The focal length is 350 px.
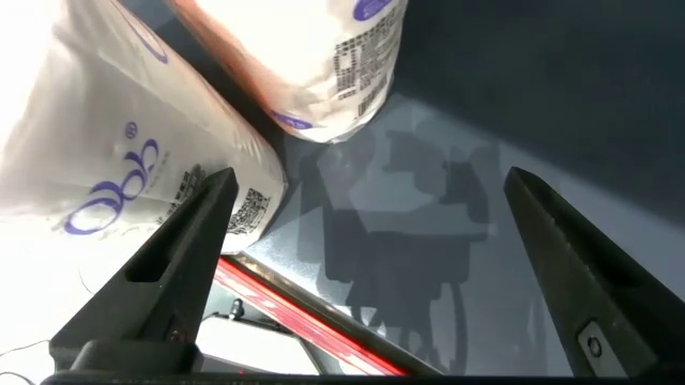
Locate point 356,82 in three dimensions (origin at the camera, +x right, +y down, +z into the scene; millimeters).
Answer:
(7, -49, 156)

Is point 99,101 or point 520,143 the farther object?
point 520,143

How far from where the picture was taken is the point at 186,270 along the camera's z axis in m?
0.084

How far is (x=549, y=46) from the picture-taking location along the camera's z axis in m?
0.226

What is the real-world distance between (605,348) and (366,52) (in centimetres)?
11.8

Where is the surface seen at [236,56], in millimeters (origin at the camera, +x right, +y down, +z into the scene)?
(-43, -56, 143)

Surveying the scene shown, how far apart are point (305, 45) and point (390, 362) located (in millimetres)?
168

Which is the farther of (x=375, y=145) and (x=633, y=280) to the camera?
(x=375, y=145)

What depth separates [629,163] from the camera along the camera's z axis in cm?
20.8

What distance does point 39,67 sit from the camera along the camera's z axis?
0.065 metres

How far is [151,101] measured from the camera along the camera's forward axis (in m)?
0.092

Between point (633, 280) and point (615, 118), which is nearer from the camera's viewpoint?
point (633, 280)

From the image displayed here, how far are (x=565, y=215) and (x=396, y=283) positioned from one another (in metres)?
0.122

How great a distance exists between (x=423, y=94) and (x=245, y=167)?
129 mm

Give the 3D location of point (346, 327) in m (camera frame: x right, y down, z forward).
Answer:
(0.002, 0.077, 0.200)

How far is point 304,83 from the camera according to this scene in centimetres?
14.8

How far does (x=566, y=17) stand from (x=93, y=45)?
10.58 inches

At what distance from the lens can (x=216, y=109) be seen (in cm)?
13.0

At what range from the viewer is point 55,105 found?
0.225 feet

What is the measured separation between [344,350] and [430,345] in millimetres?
49

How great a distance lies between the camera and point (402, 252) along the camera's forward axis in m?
0.206
